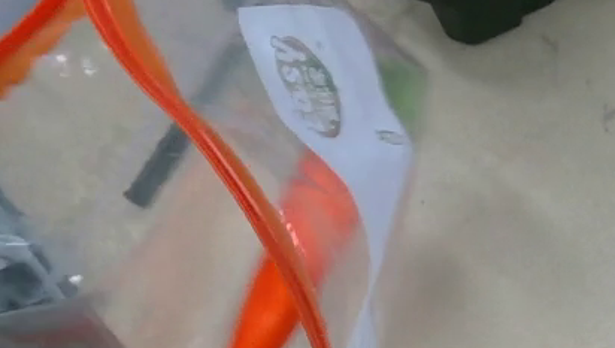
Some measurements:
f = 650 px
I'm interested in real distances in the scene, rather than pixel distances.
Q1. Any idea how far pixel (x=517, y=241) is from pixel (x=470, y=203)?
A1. 0.04 m.

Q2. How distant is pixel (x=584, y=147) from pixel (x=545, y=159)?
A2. 0.03 m.

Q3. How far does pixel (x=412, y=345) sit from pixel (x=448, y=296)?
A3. 0.04 m.

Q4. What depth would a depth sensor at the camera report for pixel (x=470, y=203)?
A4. 0.45 m.

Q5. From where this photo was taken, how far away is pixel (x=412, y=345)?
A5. 0.43 m.

